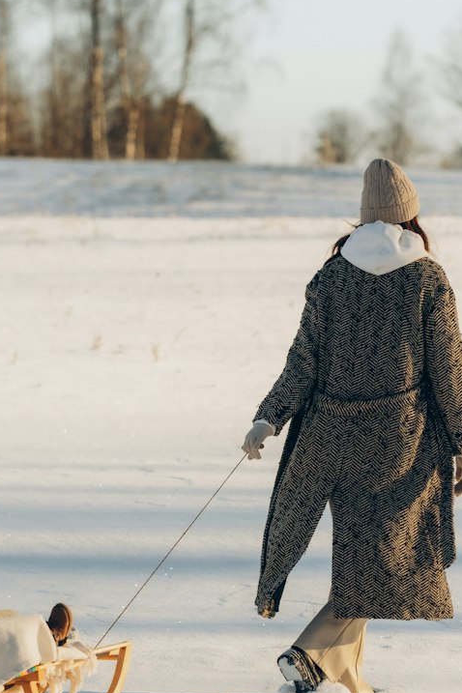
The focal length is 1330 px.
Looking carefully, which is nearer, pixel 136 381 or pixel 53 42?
pixel 136 381

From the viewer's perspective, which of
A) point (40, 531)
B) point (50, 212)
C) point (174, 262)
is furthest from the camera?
point (50, 212)

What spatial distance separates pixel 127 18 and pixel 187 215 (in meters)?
18.1

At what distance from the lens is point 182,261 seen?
48.3 feet

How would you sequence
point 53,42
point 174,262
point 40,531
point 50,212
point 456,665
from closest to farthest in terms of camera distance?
point 456,665 → point 40,531 → point 174,262 → point 50,212 → point 53,42

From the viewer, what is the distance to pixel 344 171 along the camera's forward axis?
85.7ft

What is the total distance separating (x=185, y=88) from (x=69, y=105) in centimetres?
1329

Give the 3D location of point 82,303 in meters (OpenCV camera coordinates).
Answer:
(-1.39, -0.40, 12.48)

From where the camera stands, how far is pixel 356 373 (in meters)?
4.16

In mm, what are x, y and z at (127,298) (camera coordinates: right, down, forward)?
(-1000, -462, 12856)

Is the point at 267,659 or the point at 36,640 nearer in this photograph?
the point at 36,640

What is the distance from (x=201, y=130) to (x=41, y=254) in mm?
32314

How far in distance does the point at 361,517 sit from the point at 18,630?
1139 millimetres

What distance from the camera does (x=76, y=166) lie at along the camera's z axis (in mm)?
25045

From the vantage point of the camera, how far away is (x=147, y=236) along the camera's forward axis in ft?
54.2

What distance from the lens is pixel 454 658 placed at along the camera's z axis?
5.08 meters

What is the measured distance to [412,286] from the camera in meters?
4.11

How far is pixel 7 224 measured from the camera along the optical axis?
1742cm

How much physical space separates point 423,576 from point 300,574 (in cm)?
215

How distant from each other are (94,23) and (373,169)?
3212cm

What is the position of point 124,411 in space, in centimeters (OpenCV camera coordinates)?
(-72, 44, 896)

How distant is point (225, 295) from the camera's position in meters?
13.1

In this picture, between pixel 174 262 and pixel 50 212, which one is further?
pixel 50 212
